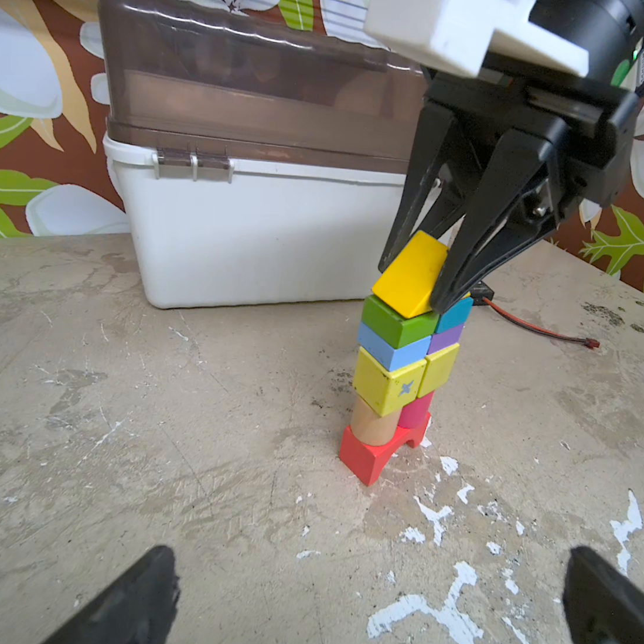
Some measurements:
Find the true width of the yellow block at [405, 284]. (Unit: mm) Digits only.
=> 25
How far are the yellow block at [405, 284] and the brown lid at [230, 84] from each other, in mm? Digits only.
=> 212
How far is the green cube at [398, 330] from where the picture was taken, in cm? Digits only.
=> 20.0
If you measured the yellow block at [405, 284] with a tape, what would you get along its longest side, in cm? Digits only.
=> 4.1
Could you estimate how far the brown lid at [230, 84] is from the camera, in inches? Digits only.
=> 11.4
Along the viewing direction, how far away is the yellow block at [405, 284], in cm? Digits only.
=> 20.2
